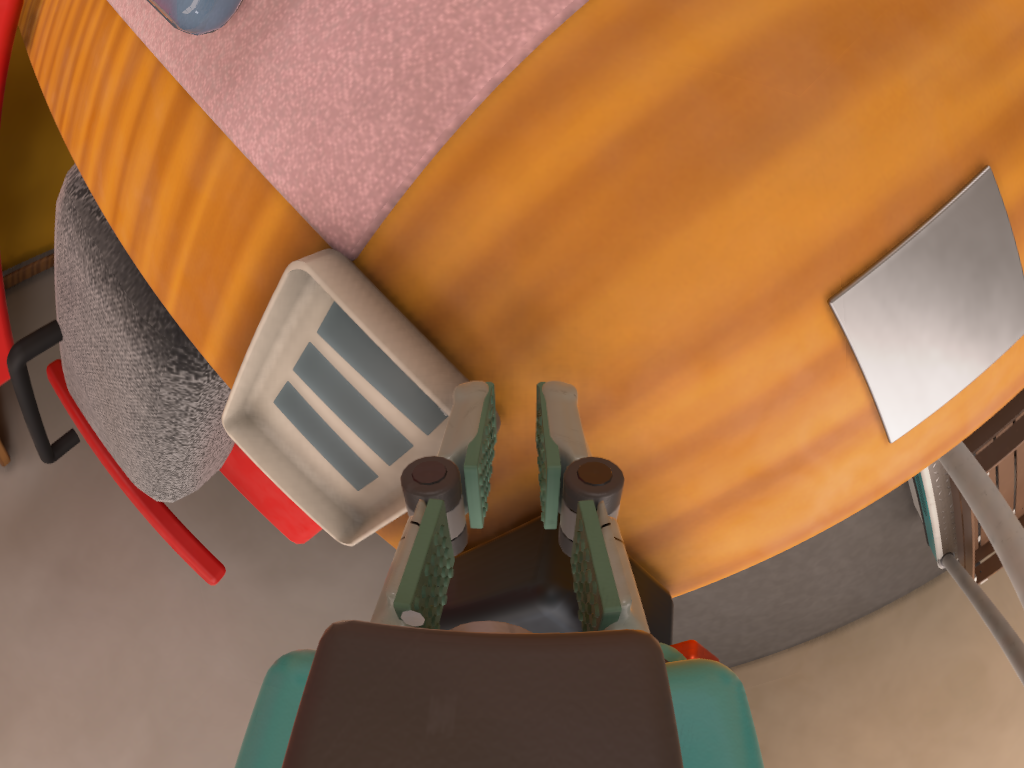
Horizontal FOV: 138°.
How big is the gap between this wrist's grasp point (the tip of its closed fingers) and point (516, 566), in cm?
7.4

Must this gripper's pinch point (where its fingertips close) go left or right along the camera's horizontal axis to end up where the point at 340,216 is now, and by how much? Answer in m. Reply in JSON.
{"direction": "left", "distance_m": 0.070}

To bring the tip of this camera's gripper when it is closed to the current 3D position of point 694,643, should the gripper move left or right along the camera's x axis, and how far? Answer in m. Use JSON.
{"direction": "right", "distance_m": 0.062}

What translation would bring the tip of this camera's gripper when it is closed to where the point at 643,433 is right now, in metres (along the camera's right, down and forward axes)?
(0.053, 0.004, 0.034)

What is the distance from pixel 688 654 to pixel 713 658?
0.016m

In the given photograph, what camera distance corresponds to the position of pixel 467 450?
110mm

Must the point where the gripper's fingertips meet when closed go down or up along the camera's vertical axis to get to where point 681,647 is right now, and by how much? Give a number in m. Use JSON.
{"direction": "down", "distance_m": 0.075}

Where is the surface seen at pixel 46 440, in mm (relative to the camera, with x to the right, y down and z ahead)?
(-587, 71, 301)

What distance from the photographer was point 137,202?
185 millimetres

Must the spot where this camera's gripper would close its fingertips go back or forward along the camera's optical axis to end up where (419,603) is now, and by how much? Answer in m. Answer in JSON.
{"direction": "back", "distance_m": 0.063}

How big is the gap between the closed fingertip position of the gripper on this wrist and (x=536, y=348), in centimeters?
4.3

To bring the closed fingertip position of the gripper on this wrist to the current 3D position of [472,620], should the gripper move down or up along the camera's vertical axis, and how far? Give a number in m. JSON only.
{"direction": "down", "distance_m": 0.090}

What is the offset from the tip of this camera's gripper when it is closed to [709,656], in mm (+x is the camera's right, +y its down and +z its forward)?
(70, 81, -16)

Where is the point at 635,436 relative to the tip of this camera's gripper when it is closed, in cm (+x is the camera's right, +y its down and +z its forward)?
(5.0, 0.5, 3.5)

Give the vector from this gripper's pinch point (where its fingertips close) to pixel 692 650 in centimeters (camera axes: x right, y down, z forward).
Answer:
(6.0, 7.4, -1.9)

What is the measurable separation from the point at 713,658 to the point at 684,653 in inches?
0.64

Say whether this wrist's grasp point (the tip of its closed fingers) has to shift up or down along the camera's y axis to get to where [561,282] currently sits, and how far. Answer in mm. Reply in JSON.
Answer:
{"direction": "up", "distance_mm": 53}

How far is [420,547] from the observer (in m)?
0.082

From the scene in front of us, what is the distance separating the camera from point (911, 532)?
0.936m
